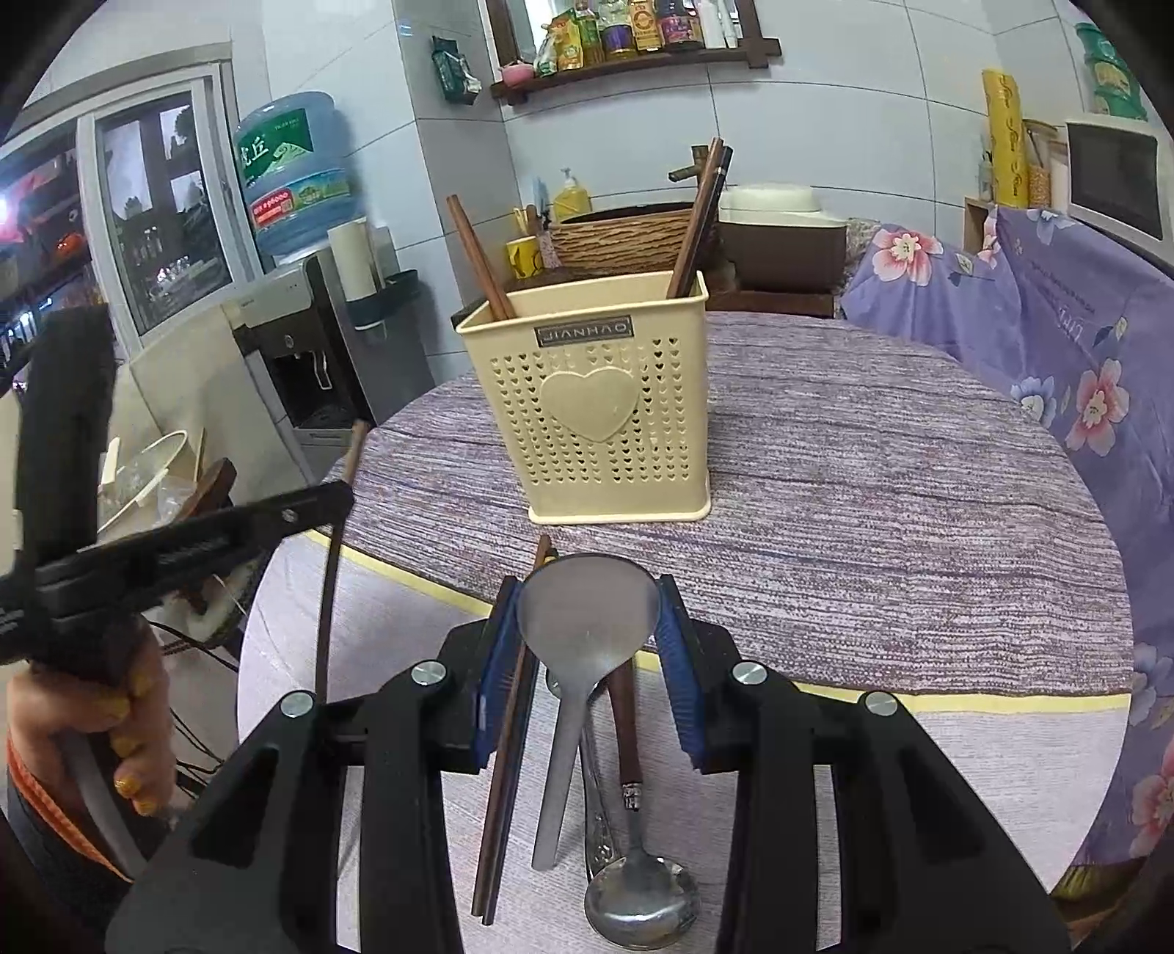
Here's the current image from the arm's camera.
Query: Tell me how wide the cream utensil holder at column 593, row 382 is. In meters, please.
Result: 0.130 meters.
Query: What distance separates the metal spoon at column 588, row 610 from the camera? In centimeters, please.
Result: 11.3 centimeters.
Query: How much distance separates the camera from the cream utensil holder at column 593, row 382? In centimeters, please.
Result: 25.0 centimeters.
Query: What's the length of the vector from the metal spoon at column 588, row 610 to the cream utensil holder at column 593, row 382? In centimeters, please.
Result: 16.2 centimeters.
